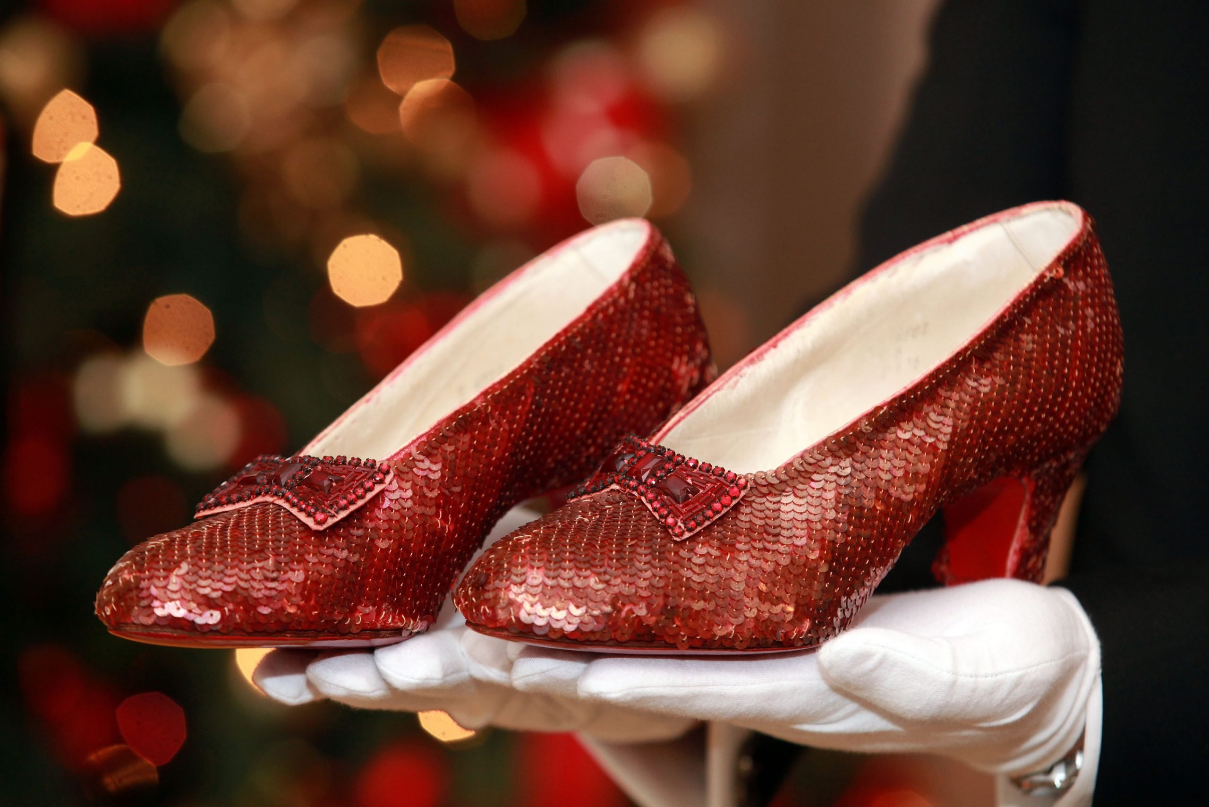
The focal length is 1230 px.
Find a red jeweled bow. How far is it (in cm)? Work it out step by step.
Location: (301, 488)
Opposite edges: (202, 500), (388, 480)
Size in pixels = sqrt((388 - 202)^2 + (500 - 480)^2) = 187 px
Real size ≈ 5.4 cm
Depth = focal length * real size / size in pixels = 1230 * 5.4 / 187 = 35.5 cm
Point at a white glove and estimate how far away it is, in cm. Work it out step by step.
Location: (879, 676)
Opposite edges: (516, 686), (1097, 672)
Size in pixels = sqrt((1097 - 516)^2 + (686 - 672)^2) = 581 px
Real size ≈ 15.8 cm
Depth = focal length * real size / size in pixels = 1230 * 15.8 / 581 = 33.4 cm
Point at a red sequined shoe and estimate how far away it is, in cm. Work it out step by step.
Location: (866, 473)
Opposite edges: (489, 633), (1112, 299)
Size in pixels = sqrt((1112 - 489)^2 + (633 - 299)^2) = 707 px
Real size ≈ 22.1 cm
Depth = focal length * real size / size in pixels = 1230 * 22.1 / 707 = 38.4 cm
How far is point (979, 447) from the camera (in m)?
0.39
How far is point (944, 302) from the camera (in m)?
0.43
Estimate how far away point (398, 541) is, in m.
0.35
